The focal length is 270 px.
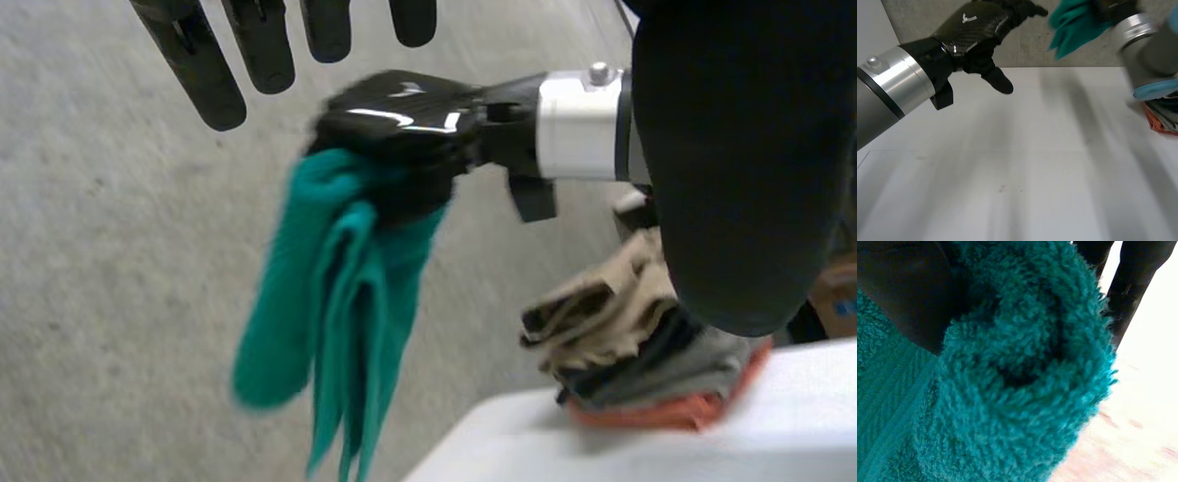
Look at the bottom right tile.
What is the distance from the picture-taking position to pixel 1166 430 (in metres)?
0.491

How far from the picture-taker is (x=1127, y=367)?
1.782 feet

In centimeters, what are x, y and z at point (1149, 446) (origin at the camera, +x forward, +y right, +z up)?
(48.0, 24.0, -15.6)

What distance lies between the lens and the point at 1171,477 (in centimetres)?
45.8

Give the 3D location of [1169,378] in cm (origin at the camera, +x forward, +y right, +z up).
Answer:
(53.2, 30.4, -3.4)

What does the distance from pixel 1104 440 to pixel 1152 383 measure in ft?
0.503

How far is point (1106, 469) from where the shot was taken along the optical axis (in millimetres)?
466

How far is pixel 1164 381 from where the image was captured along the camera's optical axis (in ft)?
1.739

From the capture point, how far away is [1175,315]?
59.0 cm

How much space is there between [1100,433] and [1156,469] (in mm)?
111

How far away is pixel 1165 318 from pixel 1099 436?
12.08 inches

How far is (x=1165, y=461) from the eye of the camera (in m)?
0.469

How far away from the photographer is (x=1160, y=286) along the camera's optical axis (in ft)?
2.042

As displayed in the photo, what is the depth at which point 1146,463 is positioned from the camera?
469mm

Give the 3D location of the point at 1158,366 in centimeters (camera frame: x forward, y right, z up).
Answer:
(54.2, 28.6, -1.1)

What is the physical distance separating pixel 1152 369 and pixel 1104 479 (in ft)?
0.790

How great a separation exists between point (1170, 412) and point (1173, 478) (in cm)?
11.8

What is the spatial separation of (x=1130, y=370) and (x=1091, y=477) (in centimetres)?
22.6
